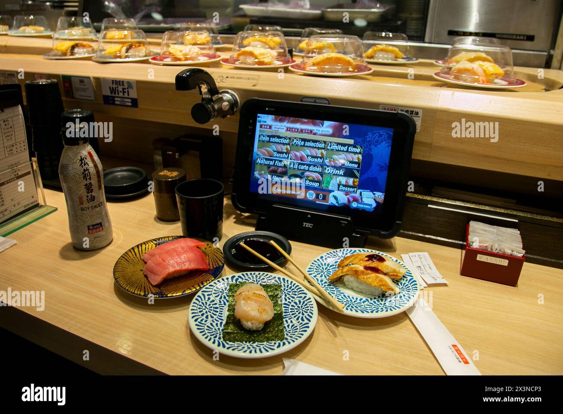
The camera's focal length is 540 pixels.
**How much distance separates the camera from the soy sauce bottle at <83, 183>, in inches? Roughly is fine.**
29 inches.

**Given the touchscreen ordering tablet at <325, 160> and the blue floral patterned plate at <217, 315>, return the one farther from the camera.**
The touchscreen ordering tablet.

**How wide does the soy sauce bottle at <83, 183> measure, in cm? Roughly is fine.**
6 centimetres.

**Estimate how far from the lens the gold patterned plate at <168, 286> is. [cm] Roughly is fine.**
70 centimetres.

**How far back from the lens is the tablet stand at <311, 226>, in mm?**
807 millimetres.

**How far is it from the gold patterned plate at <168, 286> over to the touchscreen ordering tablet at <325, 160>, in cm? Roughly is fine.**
28 centimetres.

